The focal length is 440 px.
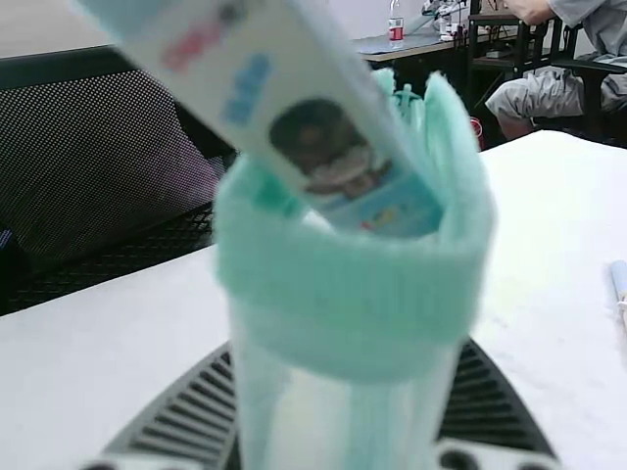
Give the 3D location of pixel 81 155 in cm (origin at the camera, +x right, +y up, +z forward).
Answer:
(-28.9, 10.3, 55.4)

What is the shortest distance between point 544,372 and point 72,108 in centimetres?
54.0

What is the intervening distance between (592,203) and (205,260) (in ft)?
1.408

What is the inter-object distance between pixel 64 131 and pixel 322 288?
1.746 feet

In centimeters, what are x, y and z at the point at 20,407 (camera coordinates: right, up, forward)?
(-20.8, -12.1, 31.3)

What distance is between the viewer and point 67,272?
613 mm

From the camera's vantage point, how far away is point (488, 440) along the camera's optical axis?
10.6 cm

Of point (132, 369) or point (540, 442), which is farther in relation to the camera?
point (132, 369)

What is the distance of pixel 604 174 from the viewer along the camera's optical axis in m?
0.571

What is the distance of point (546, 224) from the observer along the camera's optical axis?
1.498 feet

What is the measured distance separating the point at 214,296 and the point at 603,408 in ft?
0.968

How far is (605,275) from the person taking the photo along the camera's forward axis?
379 mm

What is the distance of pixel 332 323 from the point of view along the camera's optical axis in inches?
4.10

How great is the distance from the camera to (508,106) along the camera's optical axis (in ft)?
5.707

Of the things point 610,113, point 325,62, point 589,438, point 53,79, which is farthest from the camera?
point 610,113

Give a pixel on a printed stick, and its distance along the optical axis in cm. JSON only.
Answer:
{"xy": [294, 127], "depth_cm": 9.7}

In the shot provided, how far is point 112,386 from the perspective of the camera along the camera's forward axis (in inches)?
12.45

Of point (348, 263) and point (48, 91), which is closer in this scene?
point (348, 263)
